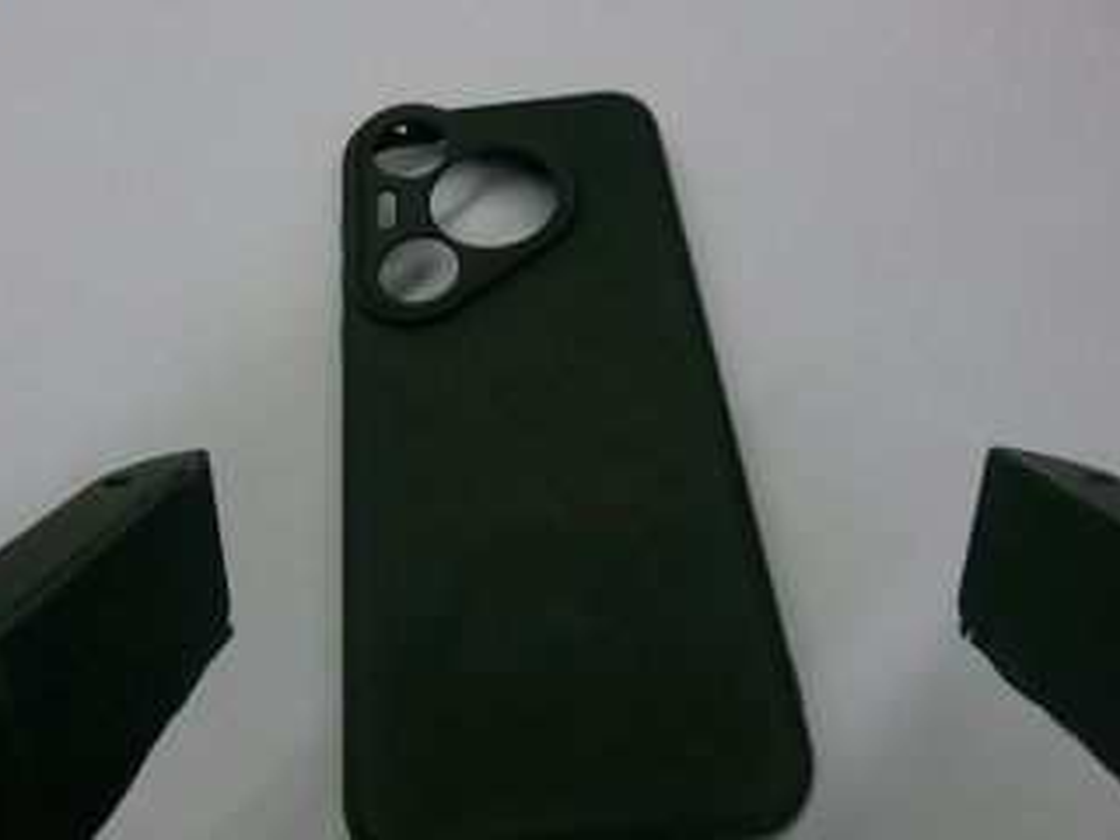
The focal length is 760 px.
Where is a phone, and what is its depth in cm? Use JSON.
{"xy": [544, 474], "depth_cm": 15.2}
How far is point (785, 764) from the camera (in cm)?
12.7
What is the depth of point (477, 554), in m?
0.14
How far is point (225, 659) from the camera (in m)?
0.15
